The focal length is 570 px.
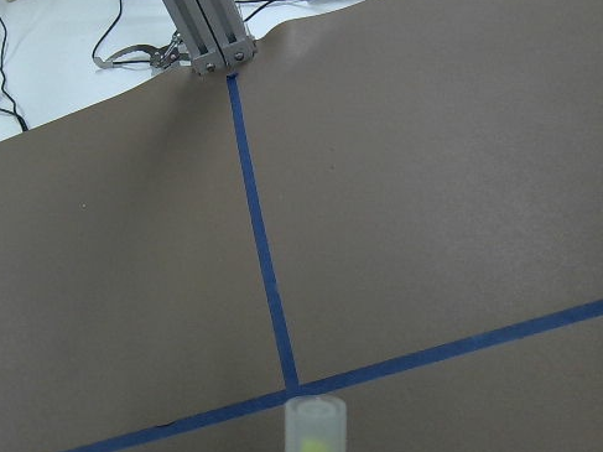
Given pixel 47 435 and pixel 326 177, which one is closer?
pixel 47 435

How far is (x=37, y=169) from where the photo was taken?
2.008 ft

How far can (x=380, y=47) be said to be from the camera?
22.32 inches

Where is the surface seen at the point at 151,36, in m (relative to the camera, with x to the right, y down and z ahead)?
(-0.237, -0.300, 0.898)

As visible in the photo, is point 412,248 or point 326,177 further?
point 326,177

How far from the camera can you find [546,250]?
39.9 centimetres

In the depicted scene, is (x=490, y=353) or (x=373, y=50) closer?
(x=490, y=353)

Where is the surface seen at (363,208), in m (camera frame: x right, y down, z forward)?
(0.049, -0.014, 0.460)

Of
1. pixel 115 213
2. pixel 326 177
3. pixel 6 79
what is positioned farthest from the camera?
pixel 6 79

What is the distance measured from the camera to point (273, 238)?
46.8cm

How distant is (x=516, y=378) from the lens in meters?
0.355

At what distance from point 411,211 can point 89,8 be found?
820 mm

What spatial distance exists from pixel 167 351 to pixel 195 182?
0.169m

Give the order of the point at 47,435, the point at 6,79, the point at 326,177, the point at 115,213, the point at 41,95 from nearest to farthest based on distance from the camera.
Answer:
the point at 47,435
the point at 326,177
the point at 115,213
the point at 41,95
the point at 6,79

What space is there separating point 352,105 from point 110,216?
0.250 m

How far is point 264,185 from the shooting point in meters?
0.505

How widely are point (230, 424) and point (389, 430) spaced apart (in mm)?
107

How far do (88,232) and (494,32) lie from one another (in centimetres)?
41.9

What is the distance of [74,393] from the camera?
0.434 m

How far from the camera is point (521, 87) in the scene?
48.8 cm

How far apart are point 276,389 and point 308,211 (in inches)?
5.97

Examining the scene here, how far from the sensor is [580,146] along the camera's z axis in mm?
439

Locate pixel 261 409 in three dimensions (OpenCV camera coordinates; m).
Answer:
(-0.027, 0.125, 0.386)
